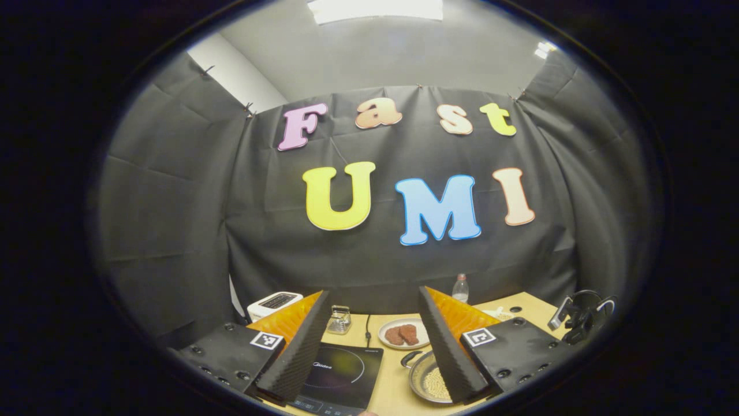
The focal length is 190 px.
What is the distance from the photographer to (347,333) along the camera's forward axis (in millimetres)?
547

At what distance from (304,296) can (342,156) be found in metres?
0.800

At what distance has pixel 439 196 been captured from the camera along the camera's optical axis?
2.518 feet

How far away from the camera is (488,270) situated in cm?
64.2

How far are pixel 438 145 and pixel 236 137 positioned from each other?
4.493 ft

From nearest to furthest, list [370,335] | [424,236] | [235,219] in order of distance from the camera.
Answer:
1. [370,335]
2. [424,236]
3. [235,219]

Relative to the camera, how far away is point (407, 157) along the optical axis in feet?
2.759

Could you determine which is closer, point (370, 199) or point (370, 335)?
point (370, 335)

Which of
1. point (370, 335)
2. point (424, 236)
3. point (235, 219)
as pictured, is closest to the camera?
point (370, 335)

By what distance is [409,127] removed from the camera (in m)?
0.895

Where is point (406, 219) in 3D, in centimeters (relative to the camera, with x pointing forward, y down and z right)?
(76.4, 4.3, 16.0)

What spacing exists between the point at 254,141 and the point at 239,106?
21.04 inches

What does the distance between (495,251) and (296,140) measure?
1239 mm

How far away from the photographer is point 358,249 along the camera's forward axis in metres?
0.765

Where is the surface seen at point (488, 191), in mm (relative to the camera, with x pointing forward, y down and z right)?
(732, -100, 564)

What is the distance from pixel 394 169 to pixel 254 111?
143.4cm

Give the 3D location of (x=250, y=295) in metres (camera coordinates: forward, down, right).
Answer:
(0.760, 0.532, -0.649)

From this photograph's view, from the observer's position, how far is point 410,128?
89.1 cm

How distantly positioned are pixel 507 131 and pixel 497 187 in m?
0.504

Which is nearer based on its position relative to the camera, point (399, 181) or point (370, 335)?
point (370, 335)

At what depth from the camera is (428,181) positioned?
79.3 centimetres

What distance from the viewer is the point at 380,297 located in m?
0.717

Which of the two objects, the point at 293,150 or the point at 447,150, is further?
the point at 293,150
